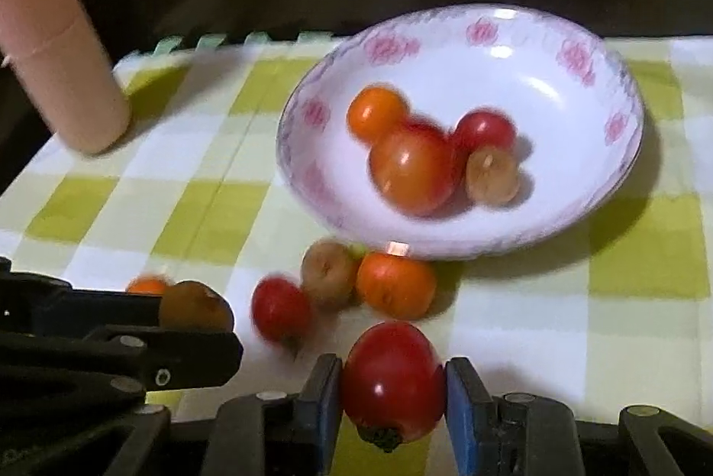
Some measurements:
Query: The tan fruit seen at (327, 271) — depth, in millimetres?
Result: 244
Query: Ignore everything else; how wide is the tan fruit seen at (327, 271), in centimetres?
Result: 2.4
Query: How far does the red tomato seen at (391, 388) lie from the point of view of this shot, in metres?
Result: 0.135
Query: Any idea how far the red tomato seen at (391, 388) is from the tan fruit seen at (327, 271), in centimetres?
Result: 11.4
